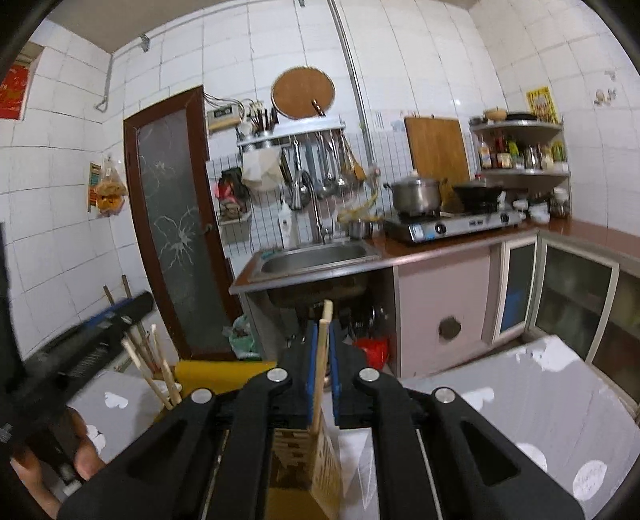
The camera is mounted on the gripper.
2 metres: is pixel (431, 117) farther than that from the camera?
no

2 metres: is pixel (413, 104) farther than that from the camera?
no

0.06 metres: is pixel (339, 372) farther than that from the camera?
yes

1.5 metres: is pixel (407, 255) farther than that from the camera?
no

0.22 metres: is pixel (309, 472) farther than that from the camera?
no

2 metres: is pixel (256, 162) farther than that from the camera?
no

